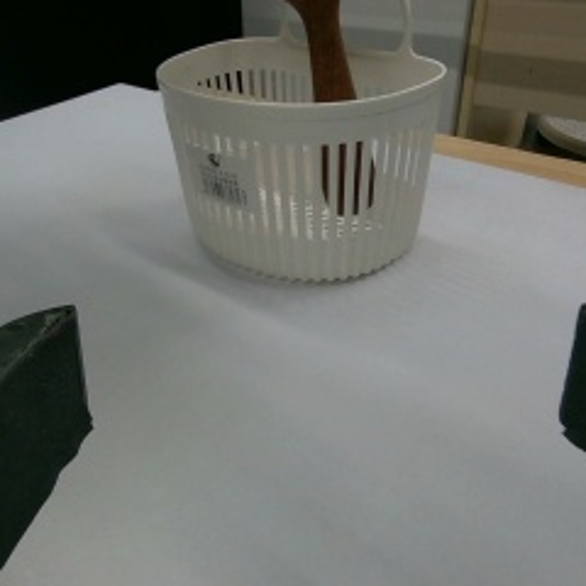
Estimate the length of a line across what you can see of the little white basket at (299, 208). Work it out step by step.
Real size: about 14.2 cm
Edge pixels: (178, 172), (437, 112)
Size in pixels = sqrt((437 - 178)^2 + (172 - 112)^2) = 266 px
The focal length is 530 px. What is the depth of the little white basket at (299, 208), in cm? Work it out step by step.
Depth = focal length * real size / size in pixels = 530 * 14.2 / 266 = 28.3 cm
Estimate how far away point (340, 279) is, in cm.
29.8
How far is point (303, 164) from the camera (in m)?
0.25
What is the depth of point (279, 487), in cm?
19.5
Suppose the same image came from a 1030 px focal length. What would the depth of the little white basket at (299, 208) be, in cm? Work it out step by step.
Depth = focal length * real size / size in pixels = 1030 * 14.2 / 266 = 55.0 cm
